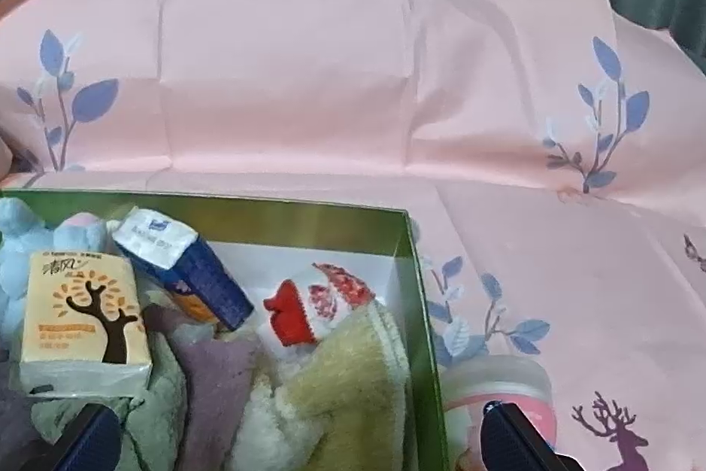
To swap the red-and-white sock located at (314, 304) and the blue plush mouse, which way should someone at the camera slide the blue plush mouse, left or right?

right

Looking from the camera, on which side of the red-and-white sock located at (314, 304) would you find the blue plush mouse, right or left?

left

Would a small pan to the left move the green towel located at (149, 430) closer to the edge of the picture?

no

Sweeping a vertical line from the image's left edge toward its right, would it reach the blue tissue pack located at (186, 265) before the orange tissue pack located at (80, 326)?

no

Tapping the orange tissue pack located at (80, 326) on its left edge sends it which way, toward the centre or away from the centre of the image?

toward the centre

